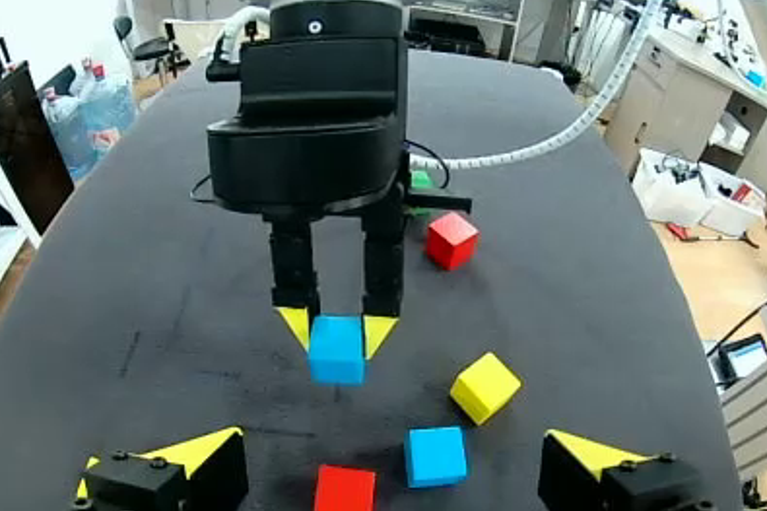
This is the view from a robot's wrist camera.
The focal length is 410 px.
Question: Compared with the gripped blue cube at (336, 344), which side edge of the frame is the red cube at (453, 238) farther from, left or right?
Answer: left

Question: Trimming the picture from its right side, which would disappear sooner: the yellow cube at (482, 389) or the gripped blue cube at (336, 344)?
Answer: the yellow cube

